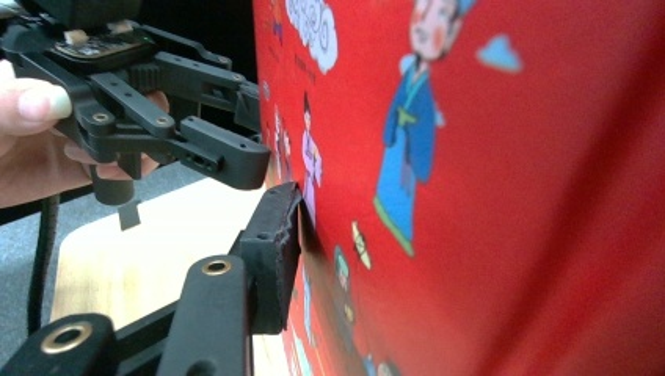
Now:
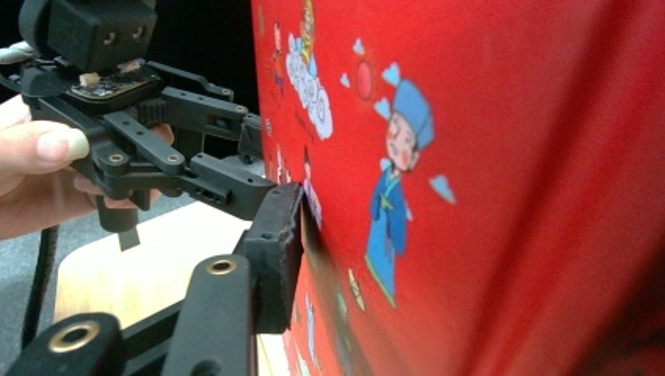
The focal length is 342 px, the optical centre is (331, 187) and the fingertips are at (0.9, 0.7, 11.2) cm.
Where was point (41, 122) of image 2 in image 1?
[24, 80]
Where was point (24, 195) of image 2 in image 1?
[16, 162]
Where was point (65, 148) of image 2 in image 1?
[46, 105]
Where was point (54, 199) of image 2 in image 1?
[48, 169]
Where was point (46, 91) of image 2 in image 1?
[29, 48]
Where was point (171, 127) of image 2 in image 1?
[166, 96]
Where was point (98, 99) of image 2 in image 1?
[84, 58]
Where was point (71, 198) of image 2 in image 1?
[65, 168]
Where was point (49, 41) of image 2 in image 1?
out of view
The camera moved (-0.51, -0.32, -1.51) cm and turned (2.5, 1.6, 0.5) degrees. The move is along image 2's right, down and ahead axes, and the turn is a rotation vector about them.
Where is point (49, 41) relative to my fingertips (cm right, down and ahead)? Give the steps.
In image 1: out of view, so can't triangulate
Estimated depth: about 15.3 cm
Right of the camera: about -12.8 cm
Down from the camera: about -6.6 cm
From the fingertips = (right, down, depth) - fingertips = (-12.8, -6.6, 15.3) - (0.9, 0.7, 11.2) = (-13.7, -7.3, 4.1) cm
Would closing now pinch that exact spot? no
